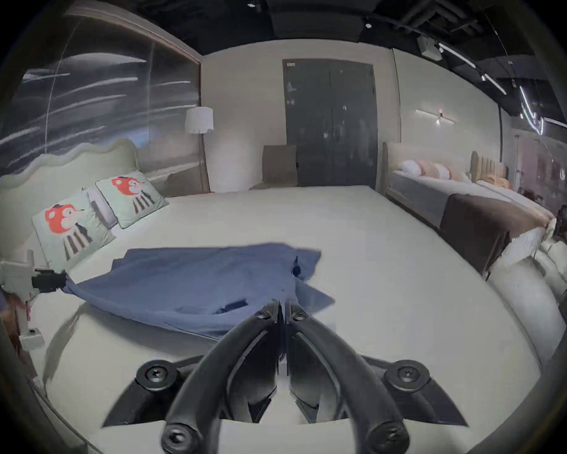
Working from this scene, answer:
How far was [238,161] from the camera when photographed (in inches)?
102.66

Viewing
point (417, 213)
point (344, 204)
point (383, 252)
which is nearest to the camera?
point (383, 252)

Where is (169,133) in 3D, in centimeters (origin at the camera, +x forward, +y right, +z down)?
(172.2, -145.0, -118.7)

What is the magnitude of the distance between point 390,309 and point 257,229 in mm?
472

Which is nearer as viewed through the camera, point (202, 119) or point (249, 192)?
point (249, 192)

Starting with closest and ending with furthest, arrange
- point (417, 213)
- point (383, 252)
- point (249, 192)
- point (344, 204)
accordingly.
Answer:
point (383, 252) → point (344, 204) → point (249, 192) → point (417, 213)

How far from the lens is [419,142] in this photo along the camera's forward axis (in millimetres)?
2193

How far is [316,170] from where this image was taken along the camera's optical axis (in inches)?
103.83

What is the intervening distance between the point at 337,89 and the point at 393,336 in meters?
3.009

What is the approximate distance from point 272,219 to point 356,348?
548mm

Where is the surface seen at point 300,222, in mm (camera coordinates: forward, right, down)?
(635, 60, -15)

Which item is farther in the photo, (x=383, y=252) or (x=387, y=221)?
(x=387, y=221)

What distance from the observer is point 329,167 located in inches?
102.78

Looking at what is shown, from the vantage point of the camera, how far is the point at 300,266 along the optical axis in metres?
0.383

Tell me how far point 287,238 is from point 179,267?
1.049 ft

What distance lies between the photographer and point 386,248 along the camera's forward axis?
433 mm

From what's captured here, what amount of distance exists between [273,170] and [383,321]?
70.03 inches

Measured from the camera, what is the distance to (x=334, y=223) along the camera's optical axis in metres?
0.609

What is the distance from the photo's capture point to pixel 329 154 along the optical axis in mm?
2521

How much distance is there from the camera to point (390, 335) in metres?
0.208

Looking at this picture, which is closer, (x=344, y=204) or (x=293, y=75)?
(x=344, y=204)

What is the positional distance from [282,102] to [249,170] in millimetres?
1192

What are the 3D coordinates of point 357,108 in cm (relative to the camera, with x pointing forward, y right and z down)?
(215.7, 113.7, -184.0)
